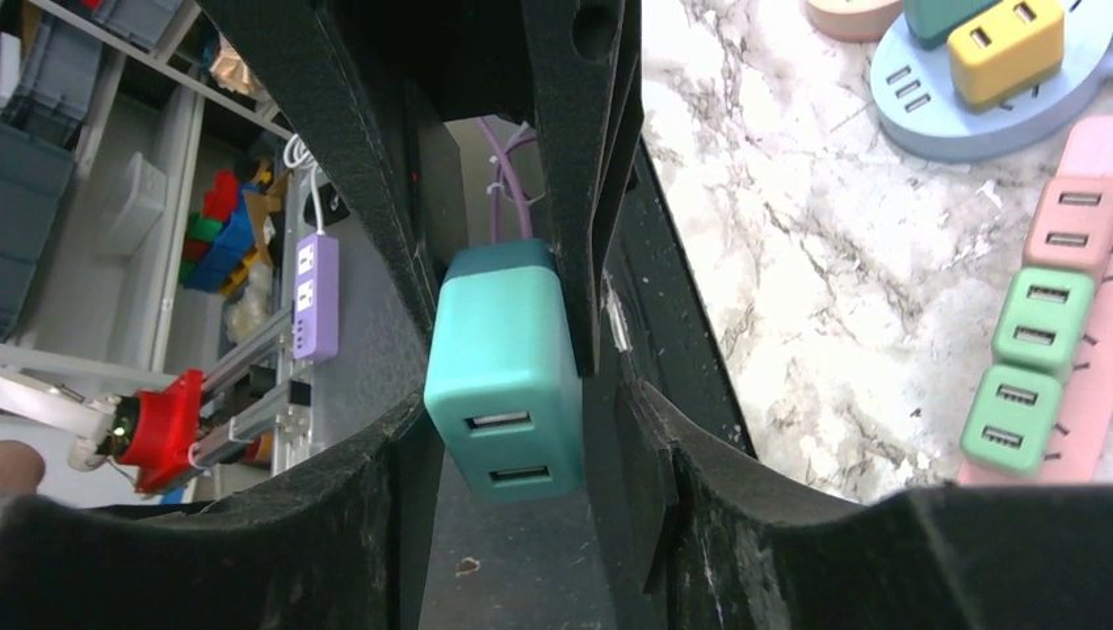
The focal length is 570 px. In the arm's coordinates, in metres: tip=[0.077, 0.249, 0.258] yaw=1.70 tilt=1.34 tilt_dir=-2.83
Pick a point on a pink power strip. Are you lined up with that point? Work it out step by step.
Pink power strip: at (1072, 456)
Where the gripper would land if lowered straight down: (806, 479)
Offset right in the picture ≈ 0.119 m
Offset up in the picture ≈ -0.004 m
Picture right, in the arm's axes = (cos(yaw), sin(yaw)) = (cos(1.70), sin(1.70)) = (-0.129, 0.992)
Picture up, in the arm's axes = (-sin(yaw), cos(yaw)) = (-0.992, -0.129)
Move = offset right × picture right + offset up × picture up = 0.119 × (-0.129, 0.992) + (-0.004) × (-0.992, -0.129) = (-0.011, 0.119) m
Goal = tip + move = (0.077, 0.249) + (-0.011, 0.119) = (0.066, 0.368) m
Distance to move = √((-0.011)² + 0.119²) = 0.120 m
Lined up (within 0.02 m)? 0.120 ≥ 0.02, so no
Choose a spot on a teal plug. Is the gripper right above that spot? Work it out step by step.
Teal plug: at (504, 386)
Where the gripper would land if lowered straight down: (806, 479)
Offset right in the picture ≈ 0.026 m, ignoring height (the point only appears left of the landing spot because of the viewpoint)
Offset up in the picture ≈ -0.014 m, ignoring height (the point only appears above the landing spot because of the viewpoint)
Picture right, in the arm's axes = (cos(yaw), sin(yaw)) = (cos(1.70), sin(1.70)) = (-0.129, 0.992)
Picture up, in the arm's axes = (-sin(yaw), cos(yaw)) = (-0.992, -0.129)
Move = offset right × picture right + offset up × picture up = 0.026 × (-0.129, 0.992) + (-0.014) × (-0.992, -0.129) = (0.011, 0.028) m
Goal = tip + move = (0.077, 0.249) + (0.011, 0.028) = (0.088, 0.277) m
Distance to move = √(0.011² + 0.028²) = 0.030 m
Lined up (within 0.02 m)? 0.030 ≥ 0.02, so no
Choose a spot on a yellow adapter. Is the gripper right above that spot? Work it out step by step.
Yellow adapter: at (1007, 45)
Where the gripper would land if lowered straight down: (806, 479)
Offset right in the picture ≈ 0.145 m
Offset up in the picture ≈ 0.174 m
Picture right, in the arm's axes = (cos(yaw), sin(yaw)) = (cos(1.70), sin(1.70)) = (-0.129, 0.992)
Picture up, in the arm's axes = (-sin(yaw), cos(yaw)) = (-0.992, -0.129)
Move = offset right × picture right + offset up × picture up = 0.145 × (-0.129, 0.992) + 0.174 × (-0.992, -0.129) = (-0.191, 0.121) m
Goal = tip + move = (0.077, 0.249) + (-0.191, 0.121) = (-0.114, 0.370) m
Distance to move = √((-0.191)² + 0.121²) = 0.226 m
Lined up (within 0.02 m)? 0.226 ≥ 0.02, so no
